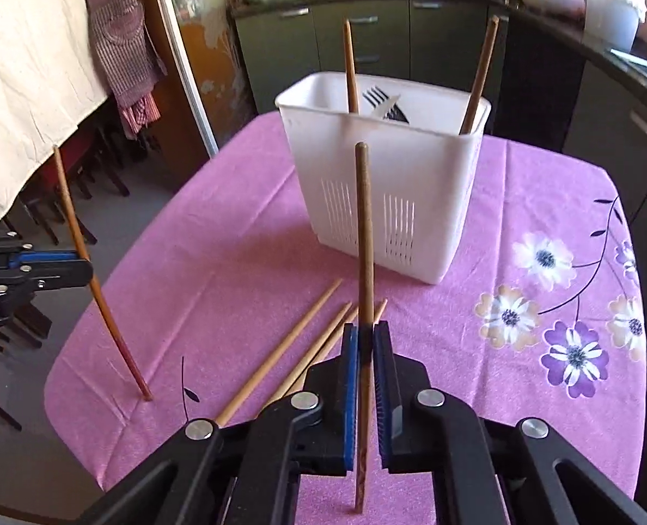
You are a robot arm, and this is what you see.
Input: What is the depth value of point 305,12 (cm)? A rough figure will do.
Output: Somewhere near 130 centimeters.
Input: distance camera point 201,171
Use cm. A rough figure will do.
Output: Close to 47 centimeters.
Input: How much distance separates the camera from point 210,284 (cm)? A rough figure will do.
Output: 33 centimeters from the camera.
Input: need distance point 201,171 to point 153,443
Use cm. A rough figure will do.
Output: Approximately 38 centimeters.
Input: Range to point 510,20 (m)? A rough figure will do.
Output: I'd estimate 0.96 meters.
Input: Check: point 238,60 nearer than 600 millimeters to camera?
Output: no
